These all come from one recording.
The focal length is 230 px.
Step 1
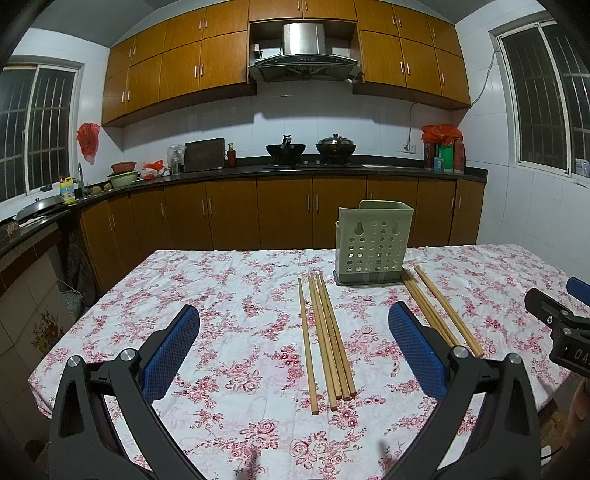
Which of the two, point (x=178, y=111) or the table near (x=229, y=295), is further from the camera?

point (x=178, y=111)

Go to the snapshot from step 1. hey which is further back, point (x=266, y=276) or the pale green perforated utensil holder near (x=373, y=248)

point (x=266, y=276)

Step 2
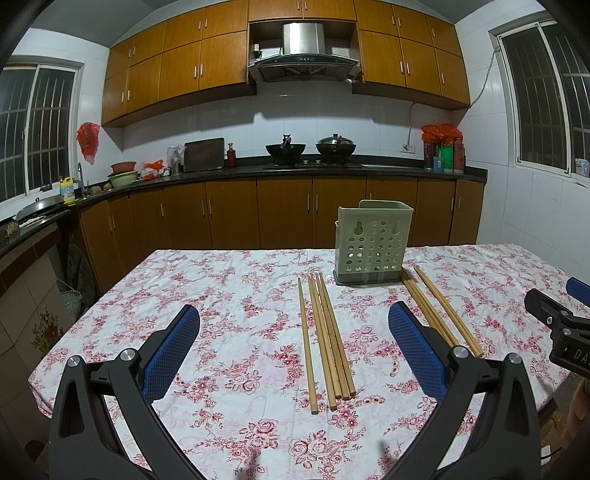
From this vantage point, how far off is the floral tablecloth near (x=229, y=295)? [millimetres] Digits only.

377

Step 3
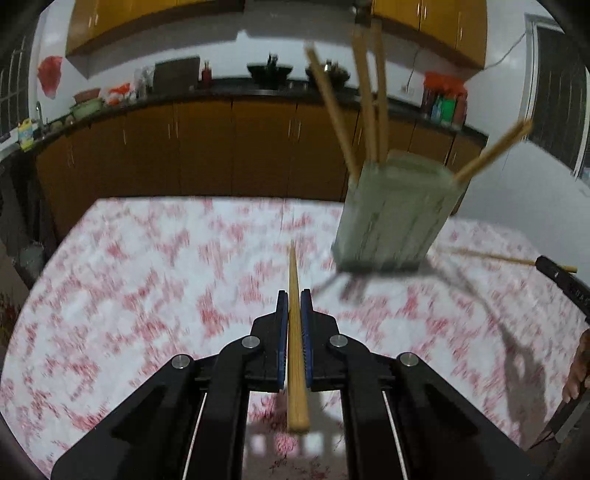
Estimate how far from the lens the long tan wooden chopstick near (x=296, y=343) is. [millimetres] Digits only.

87

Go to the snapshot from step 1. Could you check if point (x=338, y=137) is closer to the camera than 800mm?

No.

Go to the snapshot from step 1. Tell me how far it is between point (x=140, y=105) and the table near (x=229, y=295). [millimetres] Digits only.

2127

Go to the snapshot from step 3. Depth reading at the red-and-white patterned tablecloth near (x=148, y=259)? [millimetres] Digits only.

258

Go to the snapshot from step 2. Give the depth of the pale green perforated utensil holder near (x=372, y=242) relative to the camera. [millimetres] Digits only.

374

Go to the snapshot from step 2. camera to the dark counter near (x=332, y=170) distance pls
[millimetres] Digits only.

1463

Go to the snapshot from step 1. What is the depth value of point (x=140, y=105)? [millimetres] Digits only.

1442

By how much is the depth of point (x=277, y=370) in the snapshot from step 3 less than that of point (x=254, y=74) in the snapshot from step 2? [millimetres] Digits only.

1427

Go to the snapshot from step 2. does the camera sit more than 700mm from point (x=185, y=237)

Yes.

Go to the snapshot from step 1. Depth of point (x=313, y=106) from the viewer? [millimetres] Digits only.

1812

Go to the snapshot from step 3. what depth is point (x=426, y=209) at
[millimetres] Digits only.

225

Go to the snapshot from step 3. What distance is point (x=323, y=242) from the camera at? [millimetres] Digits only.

326

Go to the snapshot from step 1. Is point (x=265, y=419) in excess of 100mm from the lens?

Yes.

